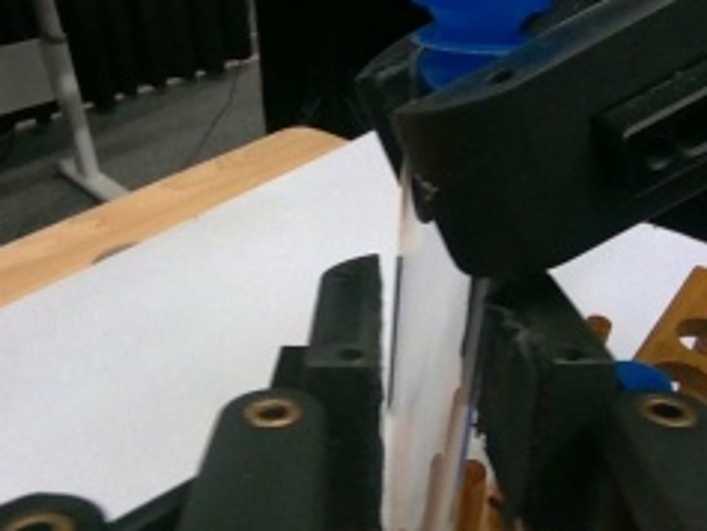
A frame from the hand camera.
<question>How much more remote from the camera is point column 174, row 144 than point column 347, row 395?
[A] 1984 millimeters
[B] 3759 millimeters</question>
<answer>A</answer>
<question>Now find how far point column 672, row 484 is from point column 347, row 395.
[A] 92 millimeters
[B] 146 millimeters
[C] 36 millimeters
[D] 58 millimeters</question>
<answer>C</answer>
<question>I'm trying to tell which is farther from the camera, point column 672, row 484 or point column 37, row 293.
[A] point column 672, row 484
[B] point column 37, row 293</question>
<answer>B</answer>
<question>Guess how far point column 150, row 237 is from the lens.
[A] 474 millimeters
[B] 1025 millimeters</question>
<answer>A</answer>
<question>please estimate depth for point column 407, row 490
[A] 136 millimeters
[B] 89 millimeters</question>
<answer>B</answer>
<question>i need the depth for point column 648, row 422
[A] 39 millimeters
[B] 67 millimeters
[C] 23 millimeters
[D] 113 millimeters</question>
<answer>B</answer>
